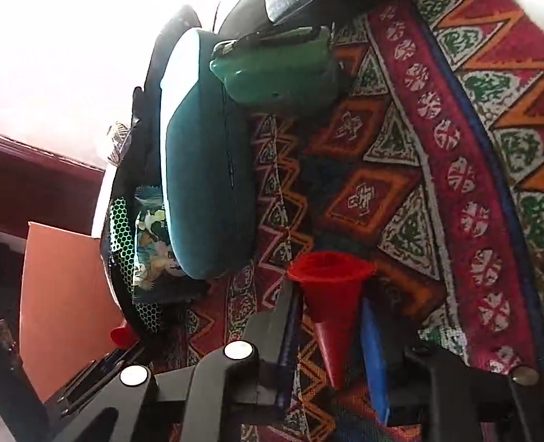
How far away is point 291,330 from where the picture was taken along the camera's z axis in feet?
0.299

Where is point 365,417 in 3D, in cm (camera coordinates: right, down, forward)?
(3.1, 7.3, 10.9)

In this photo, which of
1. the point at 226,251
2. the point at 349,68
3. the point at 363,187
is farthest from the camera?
the point at 226,251

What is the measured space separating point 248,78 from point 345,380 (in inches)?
5.17

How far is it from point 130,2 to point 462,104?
621mm

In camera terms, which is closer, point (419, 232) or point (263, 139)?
point (419, 232)

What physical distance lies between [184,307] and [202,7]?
1.294ft

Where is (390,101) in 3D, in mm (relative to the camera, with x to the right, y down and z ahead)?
(47, -49, 128)

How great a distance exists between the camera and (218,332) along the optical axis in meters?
0.194

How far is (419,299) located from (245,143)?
0.405ft

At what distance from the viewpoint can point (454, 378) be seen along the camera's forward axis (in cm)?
6.2

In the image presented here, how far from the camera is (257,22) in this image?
0.185m

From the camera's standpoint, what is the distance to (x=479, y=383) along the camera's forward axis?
0.063 metres

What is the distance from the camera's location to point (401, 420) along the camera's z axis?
0.065 meters

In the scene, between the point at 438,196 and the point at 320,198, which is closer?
the point at 438,196

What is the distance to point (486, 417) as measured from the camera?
5.8 cm

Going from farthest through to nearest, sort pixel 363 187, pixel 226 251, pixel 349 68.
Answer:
pixel 226 251
pixel 349 68
pixel 363 187

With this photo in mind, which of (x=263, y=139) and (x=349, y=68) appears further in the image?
(x=263, y=139)

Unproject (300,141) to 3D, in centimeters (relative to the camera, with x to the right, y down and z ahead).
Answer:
(1.4, -4.0, 16.9)

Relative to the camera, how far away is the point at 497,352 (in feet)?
0.253

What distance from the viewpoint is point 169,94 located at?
21.0 centimetres

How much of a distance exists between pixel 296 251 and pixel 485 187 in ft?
0.293

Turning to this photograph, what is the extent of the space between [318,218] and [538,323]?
0.325 feet
